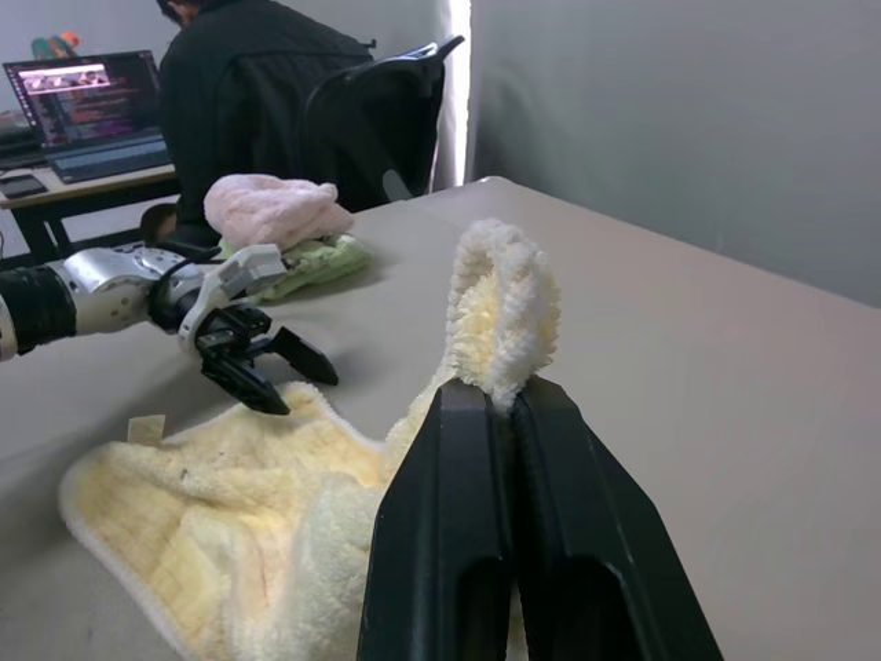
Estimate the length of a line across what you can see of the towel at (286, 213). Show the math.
Real span: about 16.6 cm
Edges: (205, 211), (351, 215)
Span in the image = sqrt((351 - 205)^2 + (215 - 211)^2) = 146 px
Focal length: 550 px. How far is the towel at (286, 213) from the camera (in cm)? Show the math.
Depth = focal length * real span / span in the image = 550 * 16.6 / 146 = 62.5 cm
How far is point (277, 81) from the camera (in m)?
0.937
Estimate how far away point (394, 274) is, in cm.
65.7
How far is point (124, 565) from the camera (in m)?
0.321
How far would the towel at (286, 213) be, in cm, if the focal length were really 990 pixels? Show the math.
Depth = focal length * real span / span in the image = 990 * 16.6 / 146 = 112.6 cm
